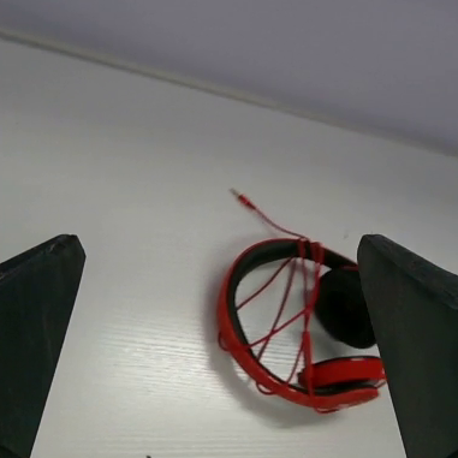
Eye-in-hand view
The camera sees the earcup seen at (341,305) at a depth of 50.9 cm.
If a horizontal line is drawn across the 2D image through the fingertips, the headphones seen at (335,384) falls below it.
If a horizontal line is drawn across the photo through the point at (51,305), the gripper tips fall above it.
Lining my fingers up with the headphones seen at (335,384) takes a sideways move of 9.7 cm to the right.
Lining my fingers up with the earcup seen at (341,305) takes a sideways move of 12.0 cm to the right.
